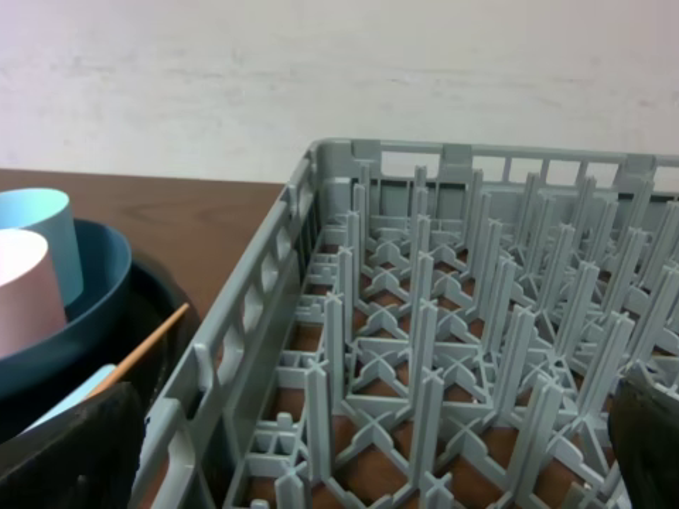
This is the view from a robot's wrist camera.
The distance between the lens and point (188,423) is 198 millimetres.
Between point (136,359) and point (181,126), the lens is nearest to point (136,359).
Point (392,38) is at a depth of 518 millimetres.
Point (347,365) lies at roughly 312 millimetres from the camera.
